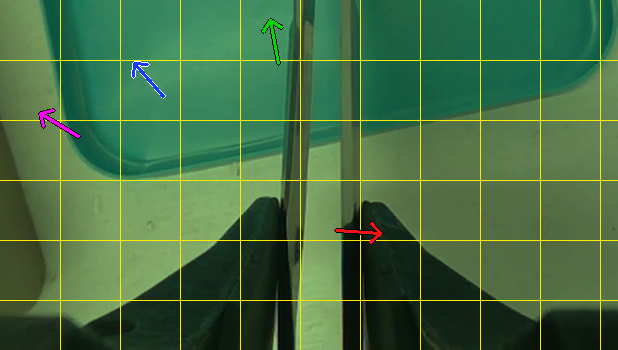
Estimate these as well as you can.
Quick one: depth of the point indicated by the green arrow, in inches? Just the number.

8.2

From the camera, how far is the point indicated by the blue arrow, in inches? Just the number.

8.6

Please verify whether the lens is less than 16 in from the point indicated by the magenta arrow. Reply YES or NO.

YES

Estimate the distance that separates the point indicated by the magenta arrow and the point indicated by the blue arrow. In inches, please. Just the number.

1.6

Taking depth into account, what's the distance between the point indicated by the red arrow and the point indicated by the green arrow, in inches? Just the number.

4.5

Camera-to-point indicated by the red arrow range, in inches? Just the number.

4.7

